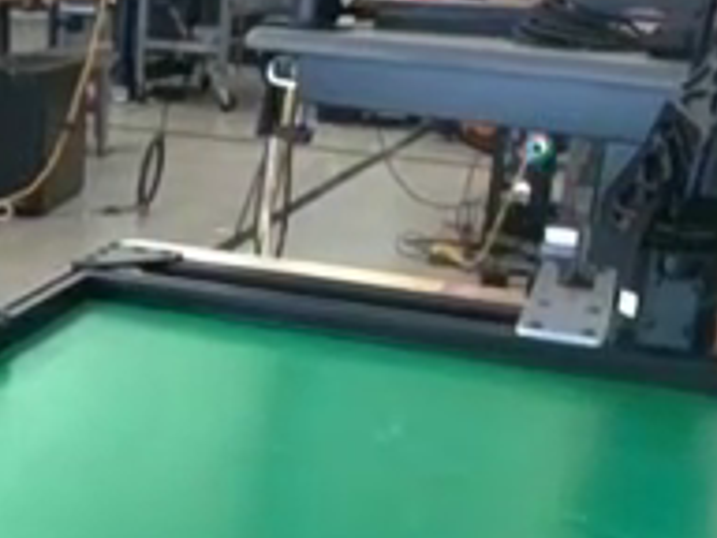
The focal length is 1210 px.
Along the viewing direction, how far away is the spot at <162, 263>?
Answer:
Maybe 83.2 centimetres.
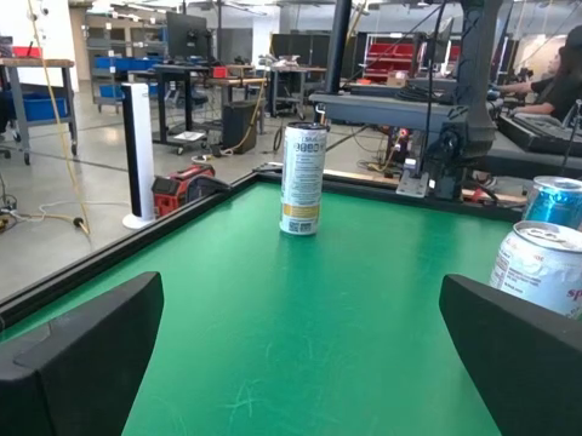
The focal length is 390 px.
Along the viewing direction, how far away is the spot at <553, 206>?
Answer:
Maybe 39.1 centimetres.
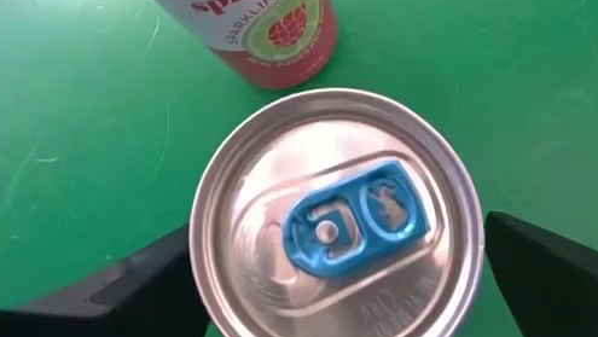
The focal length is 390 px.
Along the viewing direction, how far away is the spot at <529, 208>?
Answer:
Maybe 18.2 centimetres.
